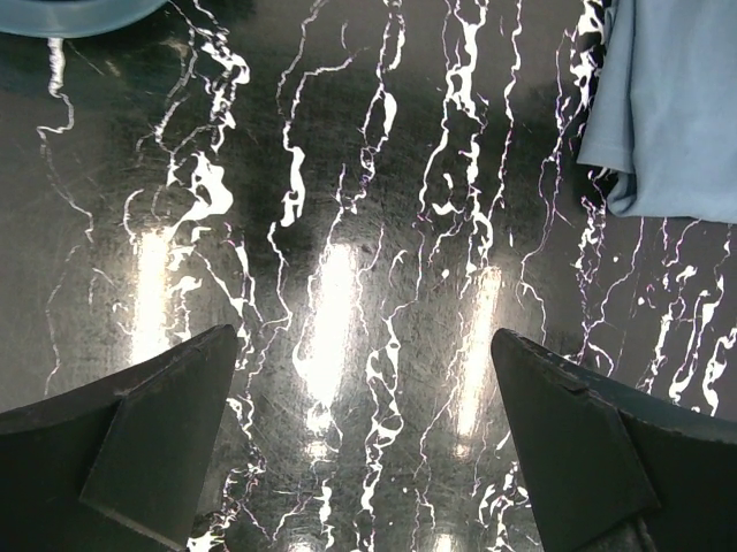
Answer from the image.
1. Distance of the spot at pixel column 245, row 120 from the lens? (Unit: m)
0.284 meters.
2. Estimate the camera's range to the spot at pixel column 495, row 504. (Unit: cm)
38.3 centimeters.
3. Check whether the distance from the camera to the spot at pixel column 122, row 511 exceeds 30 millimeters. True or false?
True.
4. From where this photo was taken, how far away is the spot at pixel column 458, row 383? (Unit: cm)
35.4 centimeters.
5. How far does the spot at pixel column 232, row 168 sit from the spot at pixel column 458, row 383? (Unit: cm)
23.1 centimeters.
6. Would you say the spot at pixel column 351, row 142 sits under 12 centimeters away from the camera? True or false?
False.
